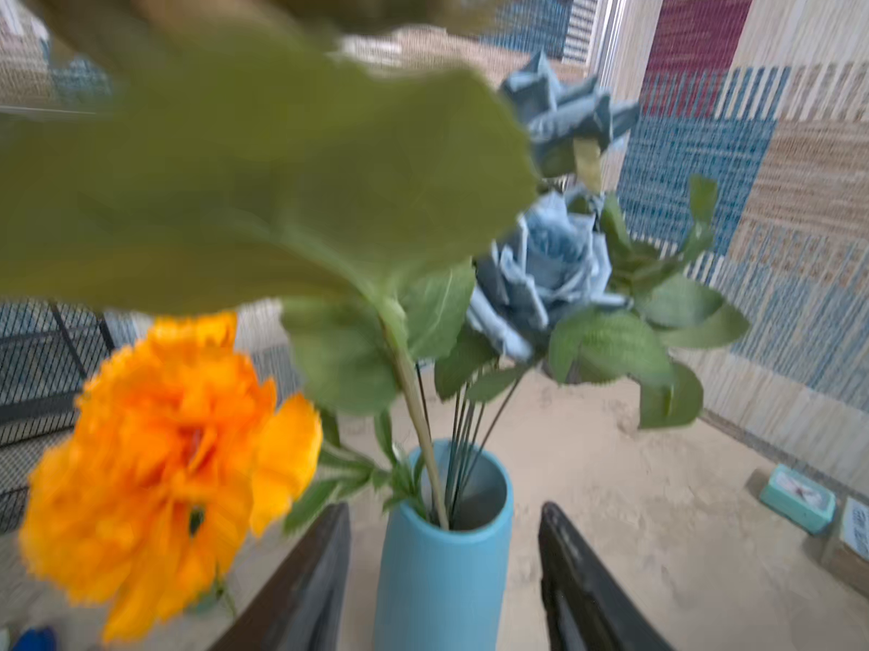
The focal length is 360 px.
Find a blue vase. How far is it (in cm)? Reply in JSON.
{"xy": [444, 570], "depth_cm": 19.8}
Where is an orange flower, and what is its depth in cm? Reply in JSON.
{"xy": [180, 466], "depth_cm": 9.5}
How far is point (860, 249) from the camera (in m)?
0.48
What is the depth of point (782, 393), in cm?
57.8
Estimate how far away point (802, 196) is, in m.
0.51
